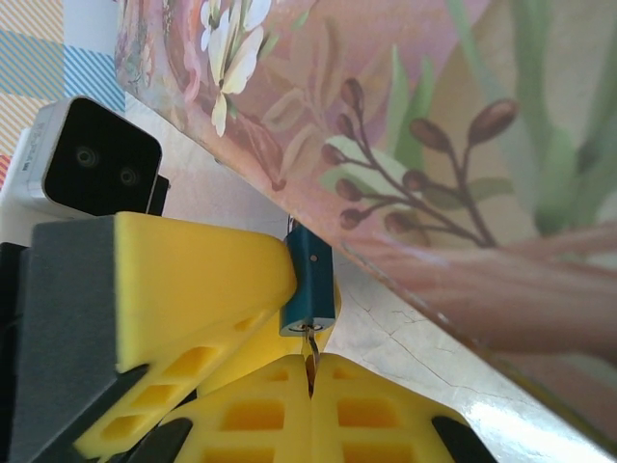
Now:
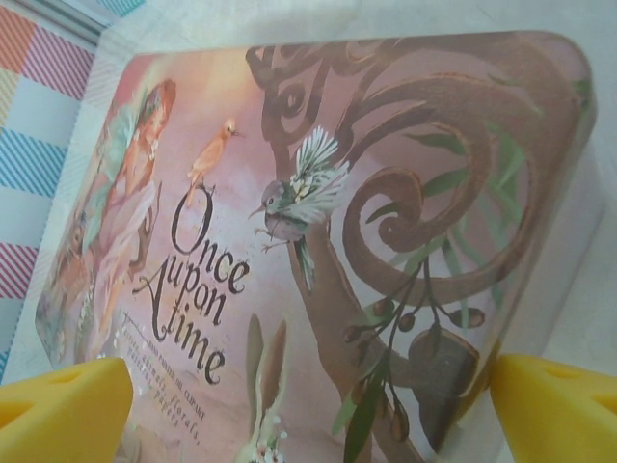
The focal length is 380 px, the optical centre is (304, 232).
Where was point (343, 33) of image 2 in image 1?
out of view
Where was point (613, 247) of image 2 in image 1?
out of view
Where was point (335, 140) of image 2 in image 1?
out of view
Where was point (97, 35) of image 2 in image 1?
out of view
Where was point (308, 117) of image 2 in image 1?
out of view
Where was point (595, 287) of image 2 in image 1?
out of view
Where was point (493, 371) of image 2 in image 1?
on the gripper
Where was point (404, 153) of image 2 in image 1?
out of view
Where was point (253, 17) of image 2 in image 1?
out of view
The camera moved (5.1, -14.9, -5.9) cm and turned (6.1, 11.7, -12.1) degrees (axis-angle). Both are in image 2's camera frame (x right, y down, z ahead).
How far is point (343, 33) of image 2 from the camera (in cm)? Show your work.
Same point in image 1: out of view, so can't triangulate
Depth ≈ 23.4 cm
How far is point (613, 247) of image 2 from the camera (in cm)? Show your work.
Same point in image 1: out of view, so can't triangulate
Depth ≈ 12.6 cm
